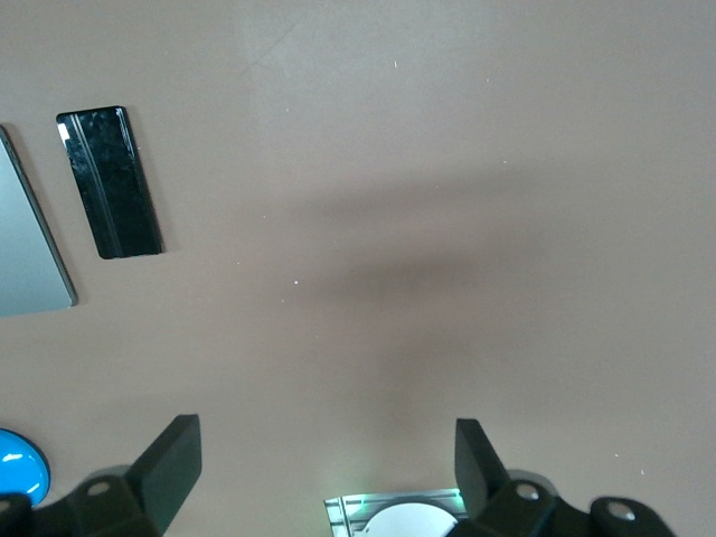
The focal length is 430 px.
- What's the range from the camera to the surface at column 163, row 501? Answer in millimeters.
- around 122 millimeters
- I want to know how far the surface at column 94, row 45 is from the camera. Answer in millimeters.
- around 418 millimeters
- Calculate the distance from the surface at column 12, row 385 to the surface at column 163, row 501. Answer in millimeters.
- around 610 millimeters
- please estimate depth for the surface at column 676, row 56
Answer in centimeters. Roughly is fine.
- around 40 centimeters
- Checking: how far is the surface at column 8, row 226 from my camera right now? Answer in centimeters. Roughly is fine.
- around 48 centimeters
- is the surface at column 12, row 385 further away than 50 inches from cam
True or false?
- false
